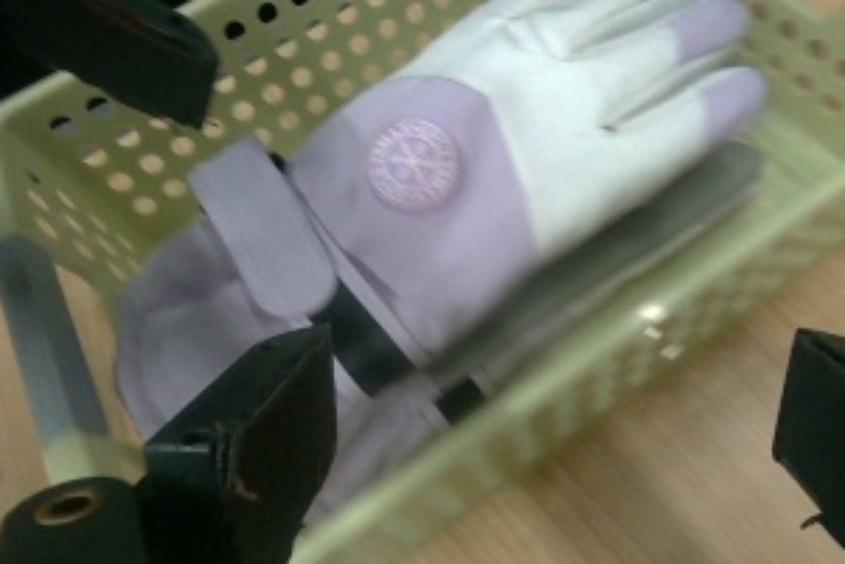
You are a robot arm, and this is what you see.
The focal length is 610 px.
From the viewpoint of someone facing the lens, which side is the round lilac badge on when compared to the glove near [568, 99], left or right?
right

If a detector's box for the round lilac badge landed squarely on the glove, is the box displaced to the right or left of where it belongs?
right

